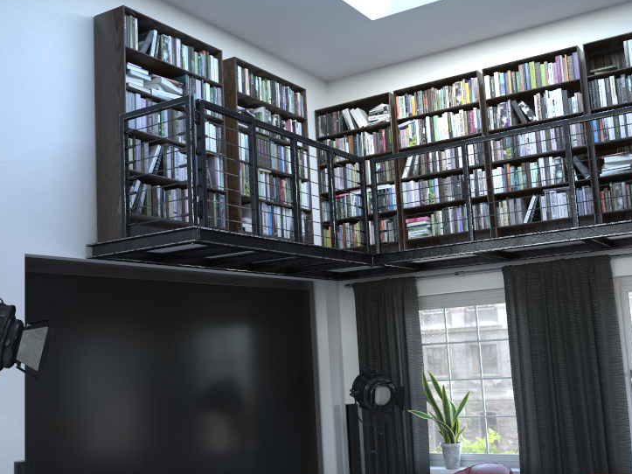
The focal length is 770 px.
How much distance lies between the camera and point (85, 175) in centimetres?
529

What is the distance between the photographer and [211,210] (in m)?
5.91

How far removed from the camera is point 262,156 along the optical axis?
21.4 ft

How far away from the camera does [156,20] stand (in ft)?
18.5

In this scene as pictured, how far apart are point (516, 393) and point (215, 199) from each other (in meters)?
3.07

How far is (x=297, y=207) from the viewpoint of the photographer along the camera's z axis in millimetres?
5713

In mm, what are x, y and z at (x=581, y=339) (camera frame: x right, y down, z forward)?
(2222, 859, 6366)

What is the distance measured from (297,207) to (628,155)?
8.98 feet

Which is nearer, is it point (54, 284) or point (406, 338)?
point (54, 284)

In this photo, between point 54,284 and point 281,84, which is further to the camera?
point 281,84

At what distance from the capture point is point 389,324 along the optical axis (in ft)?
24.2

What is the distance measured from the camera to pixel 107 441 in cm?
531

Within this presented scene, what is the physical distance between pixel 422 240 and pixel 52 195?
11.2 feet

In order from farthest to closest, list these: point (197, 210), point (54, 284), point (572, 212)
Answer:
point (572, 212)
point (54, 284)
point (197, 210)

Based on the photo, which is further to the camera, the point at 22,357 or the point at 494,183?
the point at 494,183

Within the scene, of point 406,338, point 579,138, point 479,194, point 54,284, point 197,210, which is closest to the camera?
point 197,210

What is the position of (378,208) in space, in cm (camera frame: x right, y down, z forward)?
(53, -24, 661)

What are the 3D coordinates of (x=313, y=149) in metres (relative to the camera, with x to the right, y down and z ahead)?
(-0.02, -0.88, 7.76)

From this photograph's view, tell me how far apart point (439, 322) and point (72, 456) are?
11.9 feet

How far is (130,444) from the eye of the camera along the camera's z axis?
5.47m

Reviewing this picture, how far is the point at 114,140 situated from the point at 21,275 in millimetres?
1108

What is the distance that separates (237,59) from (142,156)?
146 centimetres

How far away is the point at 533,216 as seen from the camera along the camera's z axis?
21.4 feet
